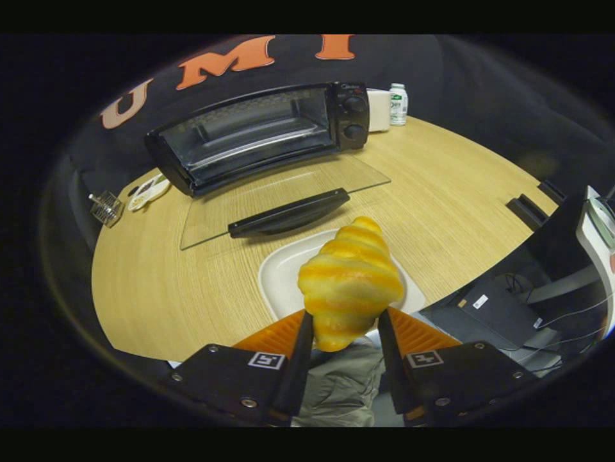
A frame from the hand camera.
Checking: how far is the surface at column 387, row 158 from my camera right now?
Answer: 14.6 in
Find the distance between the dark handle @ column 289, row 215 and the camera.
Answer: 9.7 in
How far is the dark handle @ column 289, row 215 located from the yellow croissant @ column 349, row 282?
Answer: 5.9 in
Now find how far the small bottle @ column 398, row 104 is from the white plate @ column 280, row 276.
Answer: 24.2 in
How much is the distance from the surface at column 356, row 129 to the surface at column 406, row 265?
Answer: 11.8 in
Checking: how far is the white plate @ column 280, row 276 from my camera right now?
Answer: 9.7 in
